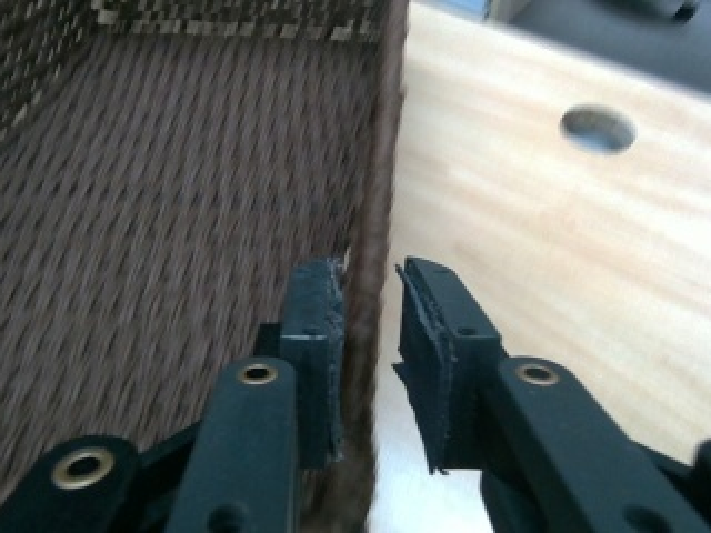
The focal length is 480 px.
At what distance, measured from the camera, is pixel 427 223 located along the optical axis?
294 millimetres

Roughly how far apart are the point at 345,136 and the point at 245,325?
0.150 metres

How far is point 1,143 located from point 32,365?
0.172m

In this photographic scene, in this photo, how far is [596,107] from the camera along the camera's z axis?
0.367 m

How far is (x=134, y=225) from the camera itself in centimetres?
27.4

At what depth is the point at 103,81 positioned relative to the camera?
13.92 inches

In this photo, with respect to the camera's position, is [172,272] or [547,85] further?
[547,85]

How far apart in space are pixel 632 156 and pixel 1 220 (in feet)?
1.321

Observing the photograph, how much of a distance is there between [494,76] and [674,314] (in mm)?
222

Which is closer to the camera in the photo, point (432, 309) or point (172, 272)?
point (432, 309)

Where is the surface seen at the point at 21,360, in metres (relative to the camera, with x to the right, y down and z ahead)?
(-0.161, 0.045, 0.222)

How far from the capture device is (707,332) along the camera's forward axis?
257 millimetres

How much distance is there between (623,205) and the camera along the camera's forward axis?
0.308 metres

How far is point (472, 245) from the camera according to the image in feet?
0.935

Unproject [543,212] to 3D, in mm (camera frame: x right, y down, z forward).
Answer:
(114, -33, 303)

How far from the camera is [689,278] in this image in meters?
0.277

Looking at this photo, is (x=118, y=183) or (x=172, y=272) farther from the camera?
(x=118, y=183)

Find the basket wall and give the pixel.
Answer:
(367, 289)
